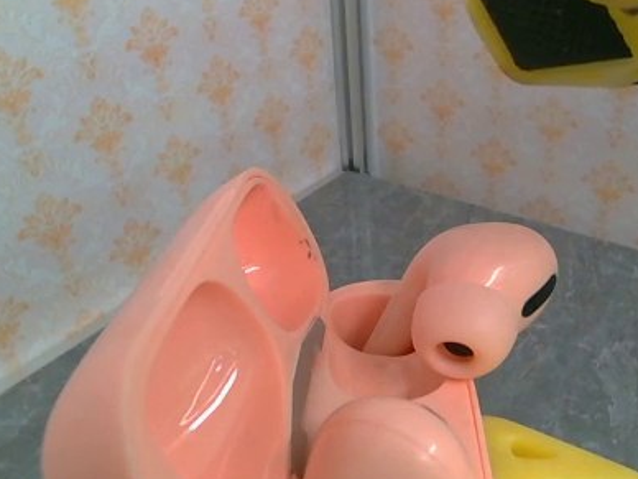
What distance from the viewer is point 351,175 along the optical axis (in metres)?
0.843

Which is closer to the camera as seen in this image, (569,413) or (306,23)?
(569,413)

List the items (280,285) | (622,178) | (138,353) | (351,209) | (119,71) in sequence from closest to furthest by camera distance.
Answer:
(138,353) < (280,285) < (119,71) < (622,178) < (351,209)

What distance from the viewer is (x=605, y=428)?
45.5 centimetres

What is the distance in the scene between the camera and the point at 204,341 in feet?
0.222

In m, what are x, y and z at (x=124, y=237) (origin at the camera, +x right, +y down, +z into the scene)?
(-0.188, -0.002, 0.650)

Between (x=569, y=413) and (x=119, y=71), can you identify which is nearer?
(x=569, y=413)

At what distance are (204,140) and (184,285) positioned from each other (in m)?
0.646

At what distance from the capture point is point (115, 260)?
65.0 cm

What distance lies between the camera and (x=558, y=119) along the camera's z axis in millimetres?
696

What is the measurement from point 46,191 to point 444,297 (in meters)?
0.552

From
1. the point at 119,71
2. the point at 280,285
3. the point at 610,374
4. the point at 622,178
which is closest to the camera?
the point at 280,285

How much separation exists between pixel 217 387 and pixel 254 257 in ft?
0.079

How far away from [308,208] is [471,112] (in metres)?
0.228

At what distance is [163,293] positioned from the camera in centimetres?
6.5

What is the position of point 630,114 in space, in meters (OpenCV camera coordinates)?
(0.326, -0.130, 0.643)

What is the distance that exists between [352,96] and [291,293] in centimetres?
77.3

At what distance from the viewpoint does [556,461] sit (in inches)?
2.87

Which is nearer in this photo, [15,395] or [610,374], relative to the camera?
[610,374]

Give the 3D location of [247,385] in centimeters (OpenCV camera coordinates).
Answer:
(-0.7, 1.5, 6.9)

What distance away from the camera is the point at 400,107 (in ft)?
2.710

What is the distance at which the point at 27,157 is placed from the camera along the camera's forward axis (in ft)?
1.810

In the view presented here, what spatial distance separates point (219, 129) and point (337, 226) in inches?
6.58
